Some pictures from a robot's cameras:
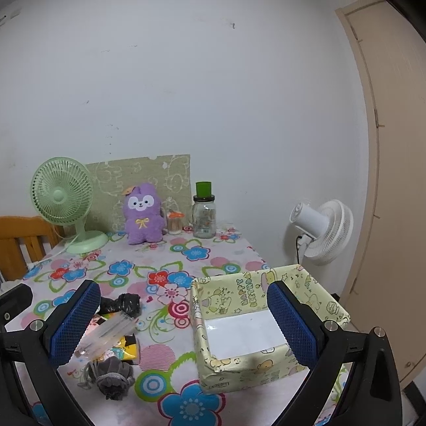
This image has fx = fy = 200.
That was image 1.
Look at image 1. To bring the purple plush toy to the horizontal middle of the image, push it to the right.
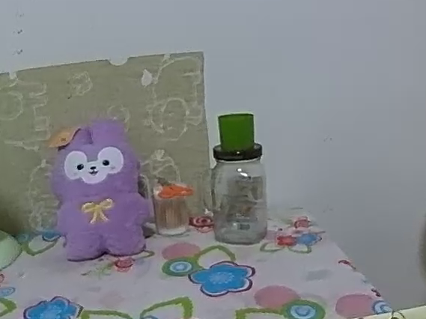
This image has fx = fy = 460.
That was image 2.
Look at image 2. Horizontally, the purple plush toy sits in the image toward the left.
